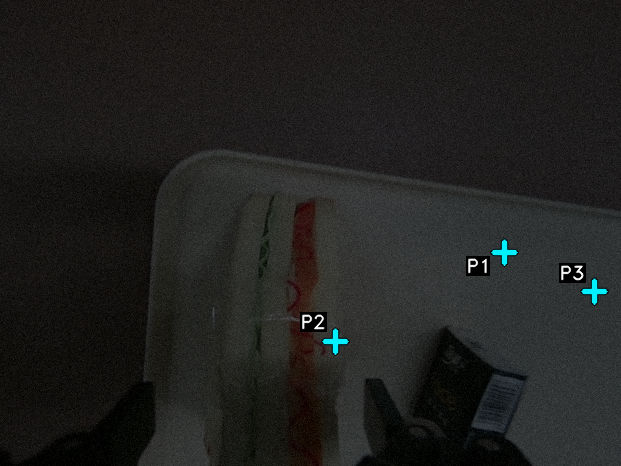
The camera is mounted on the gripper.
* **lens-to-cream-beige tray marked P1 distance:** 23.6 centimetres
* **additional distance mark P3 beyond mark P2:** 10.0 centimetres
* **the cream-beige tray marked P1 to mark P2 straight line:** 14.4 centimetres
